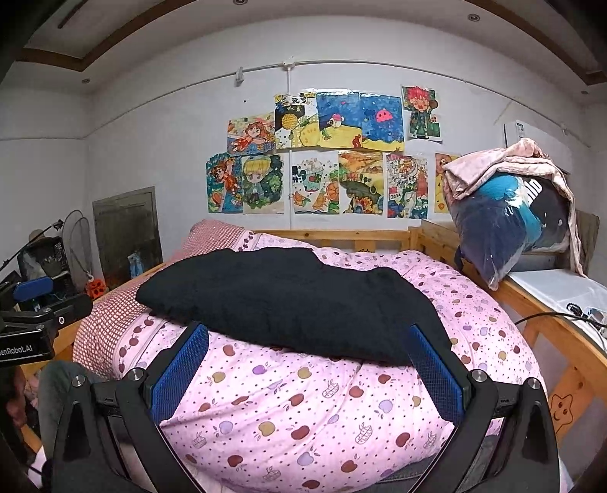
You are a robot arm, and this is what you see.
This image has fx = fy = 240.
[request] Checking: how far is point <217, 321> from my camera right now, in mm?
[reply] approximately 318 millimeters
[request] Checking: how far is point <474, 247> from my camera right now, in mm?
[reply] approximately 551 millimeters
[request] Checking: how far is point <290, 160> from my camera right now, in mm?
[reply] approximately 1299 millimeters
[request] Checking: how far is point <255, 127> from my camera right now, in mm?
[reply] approximately 1278 millimeters
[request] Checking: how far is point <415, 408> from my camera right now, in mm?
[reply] approximately 219 millimeters
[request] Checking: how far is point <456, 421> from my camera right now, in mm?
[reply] approximately 50 millimeters
